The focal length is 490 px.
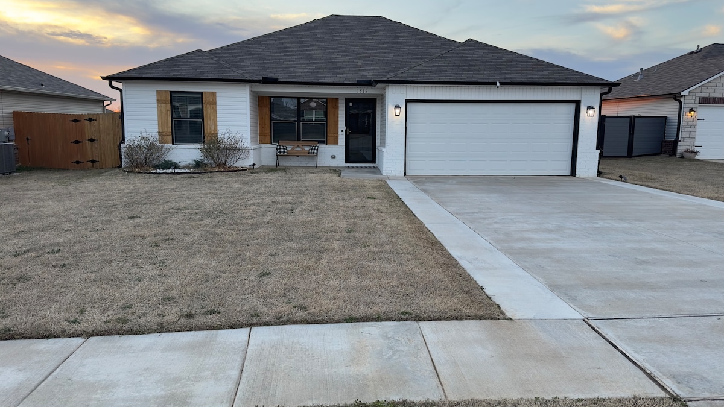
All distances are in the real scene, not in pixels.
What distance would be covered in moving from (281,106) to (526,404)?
602 inches

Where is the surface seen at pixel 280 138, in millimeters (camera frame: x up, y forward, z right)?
(2249, 17156, -2826)

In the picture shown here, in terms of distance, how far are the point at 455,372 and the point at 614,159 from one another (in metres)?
21.1

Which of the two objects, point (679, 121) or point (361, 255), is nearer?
point (361, 255)

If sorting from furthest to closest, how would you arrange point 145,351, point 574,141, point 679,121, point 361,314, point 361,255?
point 679,121 > point 574,141 > point 361,255 > point 361,314 > point 145,351

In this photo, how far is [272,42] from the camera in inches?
709

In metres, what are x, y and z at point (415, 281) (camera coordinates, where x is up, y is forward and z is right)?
(-0.77, 4.84, 0.53)

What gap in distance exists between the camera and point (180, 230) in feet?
23.1

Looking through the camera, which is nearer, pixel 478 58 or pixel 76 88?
pixel 478 58

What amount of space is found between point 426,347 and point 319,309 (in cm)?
104

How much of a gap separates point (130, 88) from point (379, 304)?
13.8 meters

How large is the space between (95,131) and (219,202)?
9163 mm

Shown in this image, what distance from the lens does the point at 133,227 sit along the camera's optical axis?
7.26m

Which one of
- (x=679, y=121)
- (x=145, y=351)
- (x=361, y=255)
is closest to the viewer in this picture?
(x=145, y=351)

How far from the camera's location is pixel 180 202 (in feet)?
31.0

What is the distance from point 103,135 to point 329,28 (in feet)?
29.5

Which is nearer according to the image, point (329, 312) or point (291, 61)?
point (329, 312)

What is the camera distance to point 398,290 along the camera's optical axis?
4.59 metres

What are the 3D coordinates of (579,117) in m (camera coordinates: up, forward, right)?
(2.50, 14.35, 6.34)

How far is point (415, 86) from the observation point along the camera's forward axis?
1417 cm

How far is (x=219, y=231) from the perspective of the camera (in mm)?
7027

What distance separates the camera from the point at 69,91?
65.5 ft

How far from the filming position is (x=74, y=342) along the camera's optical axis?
11.5 ft
